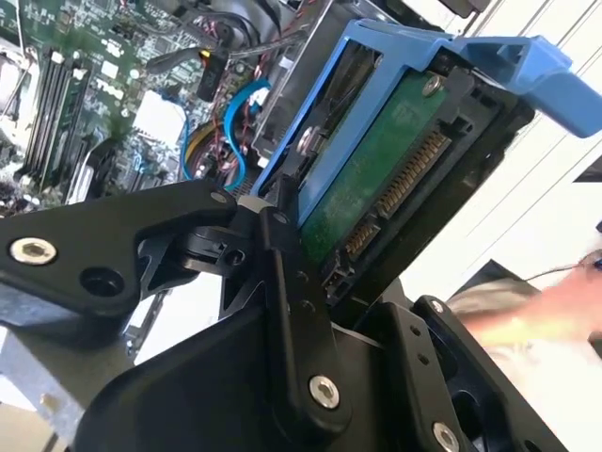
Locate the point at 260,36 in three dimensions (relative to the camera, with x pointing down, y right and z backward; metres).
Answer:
(-0.178, -0.038, -0.352)

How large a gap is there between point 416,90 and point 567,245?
67.5cm

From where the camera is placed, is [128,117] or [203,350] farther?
[128,117]

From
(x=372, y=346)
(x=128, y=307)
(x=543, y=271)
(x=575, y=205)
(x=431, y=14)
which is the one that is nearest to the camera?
(x=128, y=307)

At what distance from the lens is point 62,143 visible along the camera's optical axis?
381 mm

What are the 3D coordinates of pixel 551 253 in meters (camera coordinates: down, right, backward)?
(0.050, 0.433, -0.634)

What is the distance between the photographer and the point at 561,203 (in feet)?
1.804

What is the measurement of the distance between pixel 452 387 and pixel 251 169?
0.276 m

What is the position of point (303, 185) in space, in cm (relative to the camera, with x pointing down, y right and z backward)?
(-1.5, 0.1, -14.4)

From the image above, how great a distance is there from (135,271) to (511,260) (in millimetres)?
690

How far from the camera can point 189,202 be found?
100mm

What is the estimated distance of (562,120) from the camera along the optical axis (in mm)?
77

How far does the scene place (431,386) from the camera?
8.0cm

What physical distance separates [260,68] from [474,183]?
0.262 m

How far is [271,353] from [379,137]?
0.228 feet

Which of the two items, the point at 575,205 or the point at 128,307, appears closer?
the point at 128,307

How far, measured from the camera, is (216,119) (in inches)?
13.14

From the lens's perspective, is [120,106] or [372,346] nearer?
[372,346]

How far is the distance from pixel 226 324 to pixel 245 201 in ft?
0.187

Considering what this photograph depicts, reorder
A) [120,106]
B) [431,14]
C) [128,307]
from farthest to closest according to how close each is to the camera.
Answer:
[120,106] → [431,14] → [128,307]

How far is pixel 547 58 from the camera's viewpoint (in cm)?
7.5

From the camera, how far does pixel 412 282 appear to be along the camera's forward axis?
520mm

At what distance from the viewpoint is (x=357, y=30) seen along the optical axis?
0.159m
